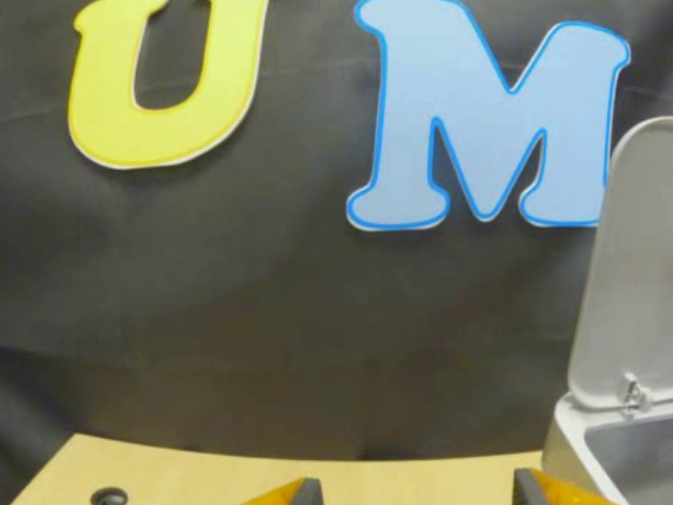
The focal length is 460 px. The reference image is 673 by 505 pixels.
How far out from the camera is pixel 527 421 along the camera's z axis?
514 millimetres

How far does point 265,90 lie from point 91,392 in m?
0.520

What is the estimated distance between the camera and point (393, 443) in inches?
21.01

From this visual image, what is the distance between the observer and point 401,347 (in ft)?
1.671

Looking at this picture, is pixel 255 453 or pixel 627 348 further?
pixel 255 453

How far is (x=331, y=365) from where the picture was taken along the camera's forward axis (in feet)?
1.707

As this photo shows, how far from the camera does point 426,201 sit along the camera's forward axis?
474 millimetres

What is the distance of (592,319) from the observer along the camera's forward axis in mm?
204

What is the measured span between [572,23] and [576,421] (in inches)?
20.38

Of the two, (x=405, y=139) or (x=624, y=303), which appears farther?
(x=405, y=139)

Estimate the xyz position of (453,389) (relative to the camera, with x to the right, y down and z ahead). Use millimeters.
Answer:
(140, 192, 515)

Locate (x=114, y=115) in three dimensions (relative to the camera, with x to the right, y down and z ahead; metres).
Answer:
(-0.280, -0.190, 0.484)

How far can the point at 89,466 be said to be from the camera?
538 mm

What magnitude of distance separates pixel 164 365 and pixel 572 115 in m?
0.609

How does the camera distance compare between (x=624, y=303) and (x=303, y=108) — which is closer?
(x=624, y=303)

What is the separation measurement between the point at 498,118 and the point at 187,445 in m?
0.631

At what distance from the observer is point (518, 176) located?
46.1cm
